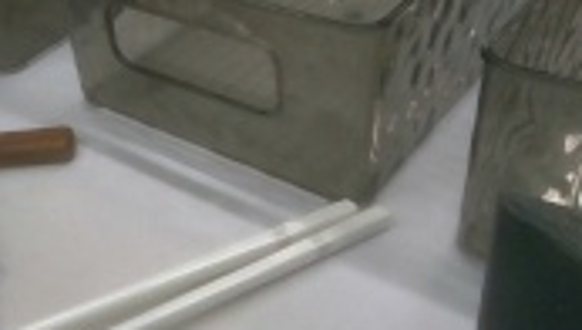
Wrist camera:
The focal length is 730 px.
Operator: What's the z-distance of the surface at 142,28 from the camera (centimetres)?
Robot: 32.0 centimetres.
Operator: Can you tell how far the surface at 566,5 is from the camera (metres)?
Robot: 0.269 metres.
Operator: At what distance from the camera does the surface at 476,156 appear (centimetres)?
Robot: 23.8 centimetres.
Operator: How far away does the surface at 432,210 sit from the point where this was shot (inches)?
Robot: 11.0 inches.
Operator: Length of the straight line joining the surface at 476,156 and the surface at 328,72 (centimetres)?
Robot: 5.3 centimetres.
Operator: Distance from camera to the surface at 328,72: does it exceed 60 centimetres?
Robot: No.
